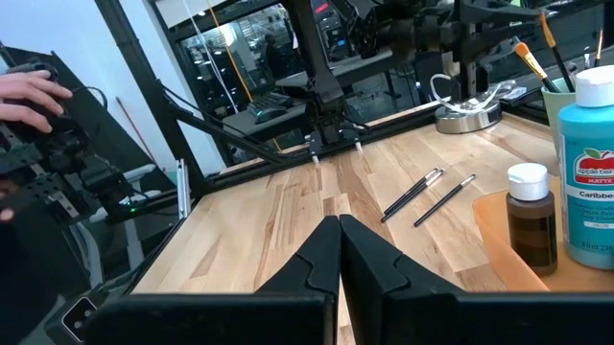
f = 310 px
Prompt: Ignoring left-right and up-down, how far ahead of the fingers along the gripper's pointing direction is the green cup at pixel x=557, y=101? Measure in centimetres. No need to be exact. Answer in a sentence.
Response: The approach depth from the fingertips to the green cup at pixel x=557, y=101 is about 27 cm.

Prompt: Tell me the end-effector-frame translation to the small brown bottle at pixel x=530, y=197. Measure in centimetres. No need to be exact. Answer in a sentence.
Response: In the end effector's own frame, reaching the small brown bottle at pixel x=530, y=197 takes a move of 16 cm right, 5 cm down and 13 cm forward.

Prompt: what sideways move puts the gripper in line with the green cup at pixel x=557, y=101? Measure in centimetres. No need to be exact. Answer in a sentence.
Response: Compared with the fingertips, the green cup at pixel x=557, y=101 sits off to the side by 28 cm right.

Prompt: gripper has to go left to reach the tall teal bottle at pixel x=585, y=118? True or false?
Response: False.

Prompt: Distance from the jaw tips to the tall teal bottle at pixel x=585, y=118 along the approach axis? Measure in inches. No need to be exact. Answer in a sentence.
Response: Measured along the approach axis, the fingertips are short of the tall teal bottle at pixel x=585, y=118 by 5 in.

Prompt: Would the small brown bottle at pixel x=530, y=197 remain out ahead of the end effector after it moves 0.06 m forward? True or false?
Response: True.

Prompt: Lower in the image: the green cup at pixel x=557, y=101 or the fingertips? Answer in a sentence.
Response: In the image, the fingertips appear lower than the green cup at pixel x=557, y=101.

